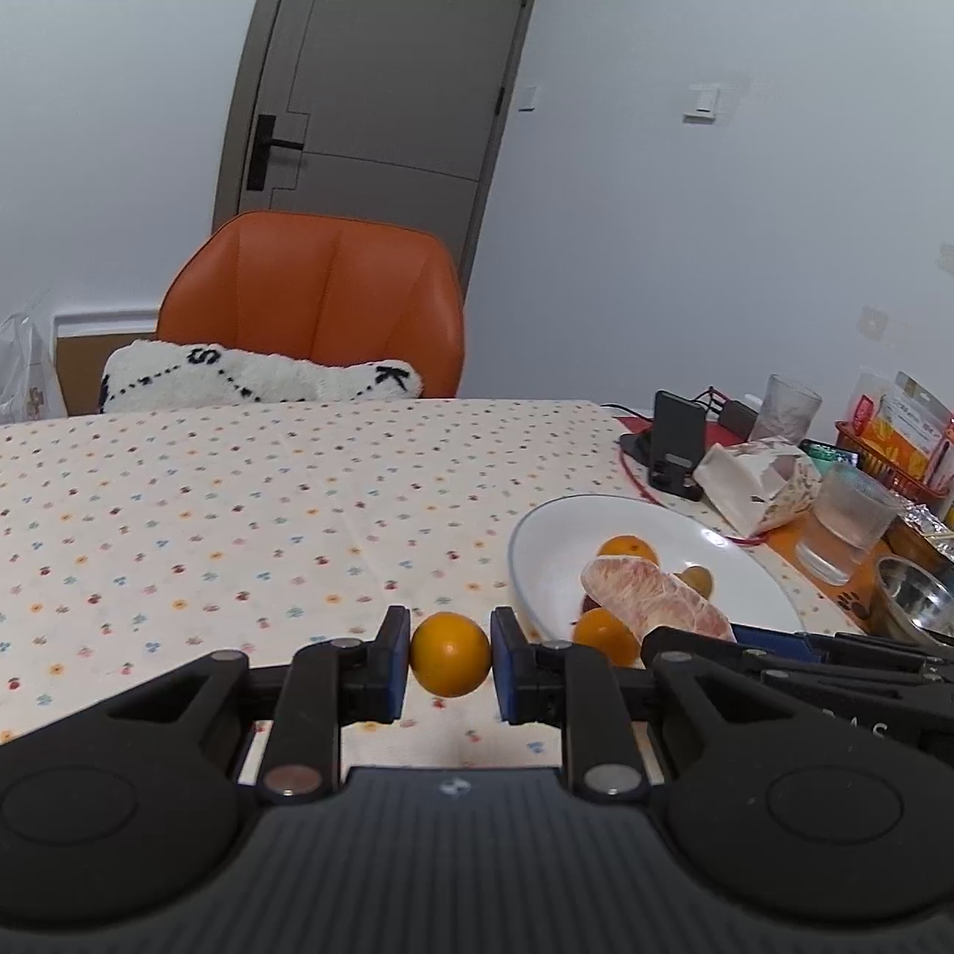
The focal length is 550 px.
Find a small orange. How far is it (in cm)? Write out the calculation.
Position in the image: (448, 647)
Edges: (450, 612), (450, 697)
Apparent size = 697 − 612 = 85 px
Actual size ≈ 2.3 cm
Depth = focal length × actual size ÷ apparent size = 550 × 2.3 ÷ 85 = 14.9 cm
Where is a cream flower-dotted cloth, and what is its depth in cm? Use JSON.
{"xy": [77, 558], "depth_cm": 27.8}
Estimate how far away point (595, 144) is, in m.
1.24
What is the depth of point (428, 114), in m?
1.46
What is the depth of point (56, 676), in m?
0.21
